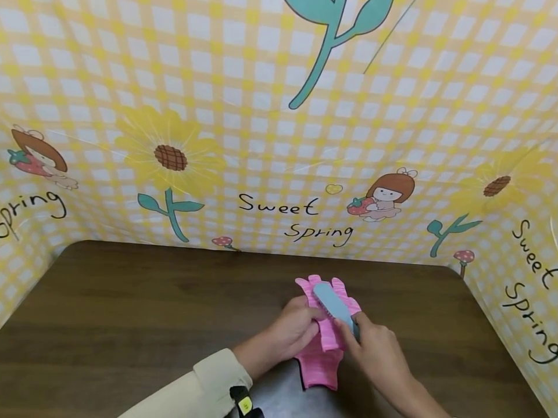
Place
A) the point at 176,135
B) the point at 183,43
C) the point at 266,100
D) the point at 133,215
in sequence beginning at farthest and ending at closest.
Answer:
the point at 133,215 > the point at 176,135 > the point at 266,100 > the point at 183,43

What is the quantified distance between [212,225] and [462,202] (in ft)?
1.75

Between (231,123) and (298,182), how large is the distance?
0.532 ft

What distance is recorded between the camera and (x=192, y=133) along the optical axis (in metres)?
0.43

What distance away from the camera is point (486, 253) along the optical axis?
69.3 cm

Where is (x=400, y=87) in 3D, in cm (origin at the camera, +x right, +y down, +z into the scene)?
(16.9, -18.7, 39.2)

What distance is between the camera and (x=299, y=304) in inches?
18.74

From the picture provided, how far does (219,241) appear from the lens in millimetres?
673

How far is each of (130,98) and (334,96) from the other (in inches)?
11.44

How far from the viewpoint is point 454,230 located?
65.8cm

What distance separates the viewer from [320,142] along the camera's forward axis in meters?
0.44

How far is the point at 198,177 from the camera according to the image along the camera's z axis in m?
0.51

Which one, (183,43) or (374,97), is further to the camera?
(374,97)

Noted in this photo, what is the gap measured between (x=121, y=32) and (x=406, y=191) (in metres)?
0.52

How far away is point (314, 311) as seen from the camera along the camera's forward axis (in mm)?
467

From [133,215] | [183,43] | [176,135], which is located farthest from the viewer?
[133,215]

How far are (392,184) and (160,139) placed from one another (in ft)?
1.38

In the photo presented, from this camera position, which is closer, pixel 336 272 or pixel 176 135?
pixel 176 135

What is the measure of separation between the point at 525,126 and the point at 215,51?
0.49 m

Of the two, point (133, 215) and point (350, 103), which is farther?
point (133, 215)

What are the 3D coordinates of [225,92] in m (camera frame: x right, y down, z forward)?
(-0.071, -0.172, 0.379)

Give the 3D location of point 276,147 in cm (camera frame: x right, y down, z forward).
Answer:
(-0.4, -10.8, 44.9)

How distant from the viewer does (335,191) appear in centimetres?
53.0
